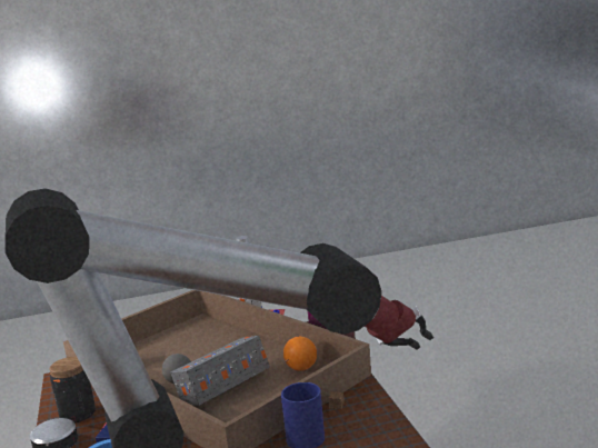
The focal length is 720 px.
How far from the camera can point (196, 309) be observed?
1.937 meters

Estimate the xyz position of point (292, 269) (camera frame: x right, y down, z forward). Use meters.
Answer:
(-0.008, 0.063, 0.985)

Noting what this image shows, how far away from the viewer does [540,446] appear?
7.552ft

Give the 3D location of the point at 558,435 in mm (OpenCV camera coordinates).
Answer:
(870, 707, 2351)

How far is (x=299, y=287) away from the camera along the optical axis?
0.984 m

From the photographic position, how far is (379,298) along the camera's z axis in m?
0.998

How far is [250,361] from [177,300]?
41.8cm

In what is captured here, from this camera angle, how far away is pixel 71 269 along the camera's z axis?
3.062ft

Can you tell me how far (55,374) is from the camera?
144.5 centimetres

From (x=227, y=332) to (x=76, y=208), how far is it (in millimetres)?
897

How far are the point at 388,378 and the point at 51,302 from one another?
2041 millimetres

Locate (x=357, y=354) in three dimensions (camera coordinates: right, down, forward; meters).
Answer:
(0.123, 0.275, 1.504)

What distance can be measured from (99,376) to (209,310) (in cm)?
92.3

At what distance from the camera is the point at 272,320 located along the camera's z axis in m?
1.736

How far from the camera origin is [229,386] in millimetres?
1498

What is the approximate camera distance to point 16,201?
0.980m

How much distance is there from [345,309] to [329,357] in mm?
664
